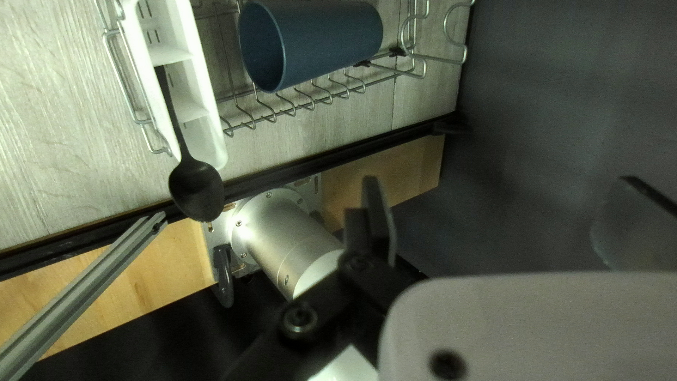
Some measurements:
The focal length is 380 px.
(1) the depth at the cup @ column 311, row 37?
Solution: 37.5 centimeters.
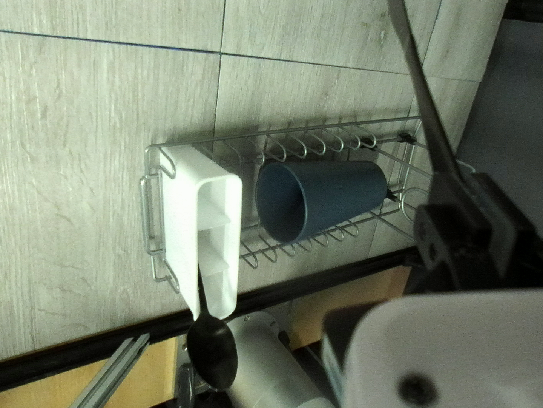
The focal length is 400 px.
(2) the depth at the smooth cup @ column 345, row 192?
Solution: 45.1 centimeters.
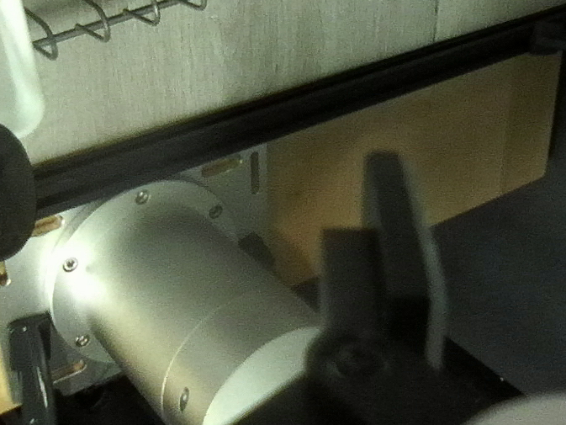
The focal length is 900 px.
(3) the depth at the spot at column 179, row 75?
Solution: 52.0 centimeters.
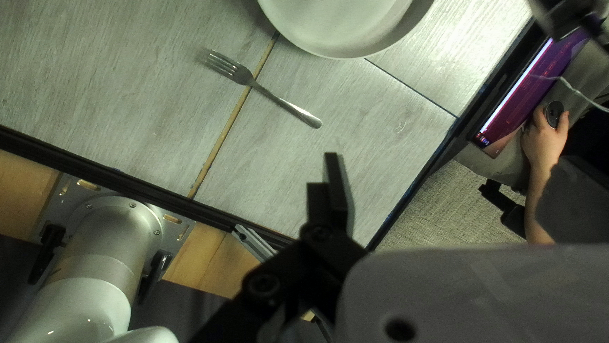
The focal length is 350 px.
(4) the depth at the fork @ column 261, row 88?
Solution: 47.2 centimeters.
